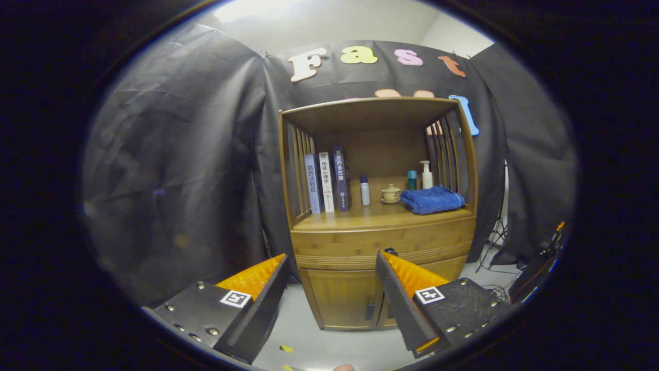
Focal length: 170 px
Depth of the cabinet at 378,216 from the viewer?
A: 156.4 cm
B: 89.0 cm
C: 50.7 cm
C: 50.7 cm
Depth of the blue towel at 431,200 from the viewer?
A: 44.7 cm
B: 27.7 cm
A: 44.7 cm
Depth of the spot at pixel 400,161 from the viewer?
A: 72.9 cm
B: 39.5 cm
A: 72.9 cm
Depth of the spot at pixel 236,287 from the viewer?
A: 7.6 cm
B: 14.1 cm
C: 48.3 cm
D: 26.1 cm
A: 7.6 cm
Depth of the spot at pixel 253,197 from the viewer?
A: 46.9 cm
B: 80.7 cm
B: 80.7 cm
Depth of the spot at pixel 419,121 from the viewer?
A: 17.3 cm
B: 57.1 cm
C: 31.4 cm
B: 57.1 cm
